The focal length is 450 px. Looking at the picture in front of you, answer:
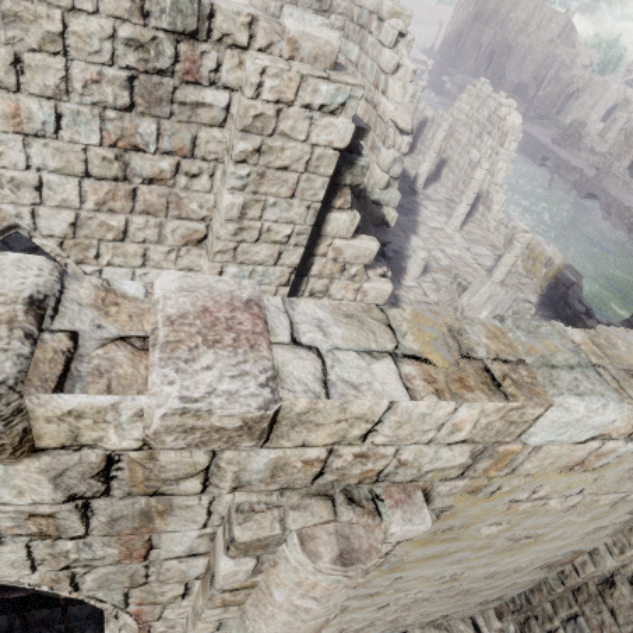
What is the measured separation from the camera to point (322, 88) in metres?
4.95

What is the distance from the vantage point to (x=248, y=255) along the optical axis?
6.19 meters

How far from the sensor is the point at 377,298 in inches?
311

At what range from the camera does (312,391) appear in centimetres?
217

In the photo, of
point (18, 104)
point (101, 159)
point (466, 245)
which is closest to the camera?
point (18, 104)

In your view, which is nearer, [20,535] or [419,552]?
[20,535]

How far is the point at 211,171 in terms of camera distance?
556 centimetres

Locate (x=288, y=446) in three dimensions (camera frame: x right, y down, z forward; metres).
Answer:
(-0.15, 0.70, 2.39)

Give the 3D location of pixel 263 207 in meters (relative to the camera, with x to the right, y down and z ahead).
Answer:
(-0.68, -1.38, 5.75)

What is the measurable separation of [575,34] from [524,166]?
51324 mm

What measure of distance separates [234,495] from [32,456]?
1.09 metres

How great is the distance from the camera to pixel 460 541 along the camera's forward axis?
4217 millimetres

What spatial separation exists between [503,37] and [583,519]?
78.7 m

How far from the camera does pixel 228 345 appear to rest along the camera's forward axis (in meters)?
2.18

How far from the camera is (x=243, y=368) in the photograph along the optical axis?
2.11m

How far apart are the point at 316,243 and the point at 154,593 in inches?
191

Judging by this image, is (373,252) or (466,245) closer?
(373,252)

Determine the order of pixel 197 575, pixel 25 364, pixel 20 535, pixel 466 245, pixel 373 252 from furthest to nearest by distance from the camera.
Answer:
pixel 466 245 > pixel 373 252 > pixel 197 575 > pixel 20 535 > pixel 25 364

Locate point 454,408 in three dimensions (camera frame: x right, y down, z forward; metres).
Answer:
(0.78, 0.52, 2.50)

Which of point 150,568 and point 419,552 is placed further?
point 419,552

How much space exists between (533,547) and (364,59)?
1213cm

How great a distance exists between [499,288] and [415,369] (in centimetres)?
1400

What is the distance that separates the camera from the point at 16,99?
453 centimetres
